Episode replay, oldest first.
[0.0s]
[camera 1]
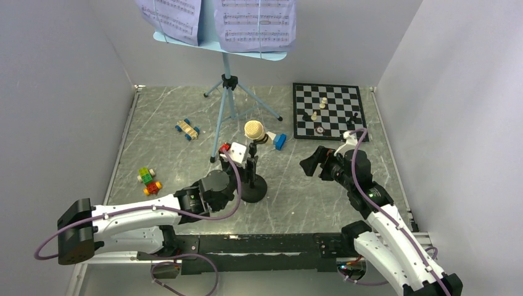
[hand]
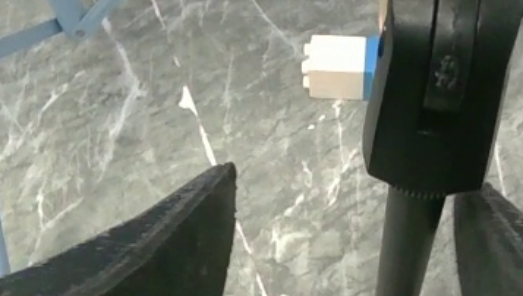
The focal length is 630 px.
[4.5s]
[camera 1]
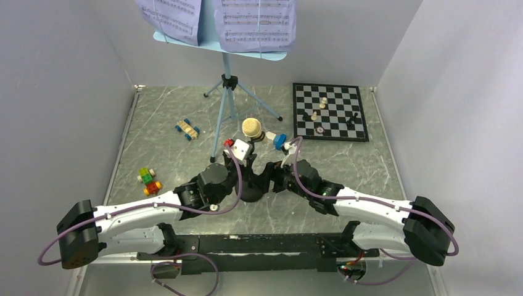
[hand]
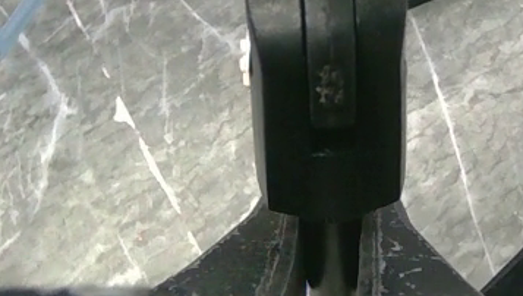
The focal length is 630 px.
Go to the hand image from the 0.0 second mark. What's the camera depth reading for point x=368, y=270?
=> Around 377 mm
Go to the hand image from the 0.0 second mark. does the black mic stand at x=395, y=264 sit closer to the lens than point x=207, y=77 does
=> Yes
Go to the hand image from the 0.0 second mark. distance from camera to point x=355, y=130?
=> Around 432 mm
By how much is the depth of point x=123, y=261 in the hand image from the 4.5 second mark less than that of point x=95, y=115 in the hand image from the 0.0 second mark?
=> 78 mm
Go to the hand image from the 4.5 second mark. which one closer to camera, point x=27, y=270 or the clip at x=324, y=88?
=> The clip at x=324, y=88
